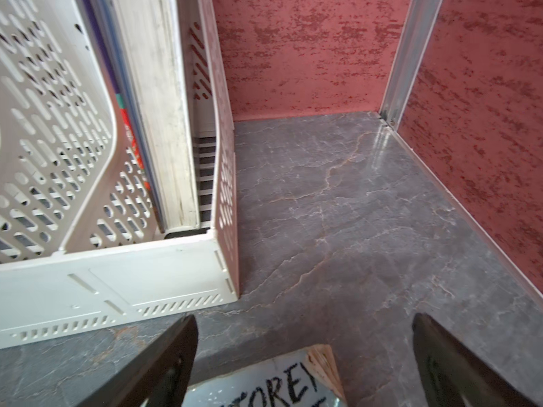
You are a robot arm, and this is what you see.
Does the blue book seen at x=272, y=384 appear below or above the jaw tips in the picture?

Below.

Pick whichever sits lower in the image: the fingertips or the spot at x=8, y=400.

The spot at x=8, y=400.

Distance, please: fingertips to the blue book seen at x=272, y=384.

6.7 centimeters.

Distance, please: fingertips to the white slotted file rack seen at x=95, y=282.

13.4 centimeters.

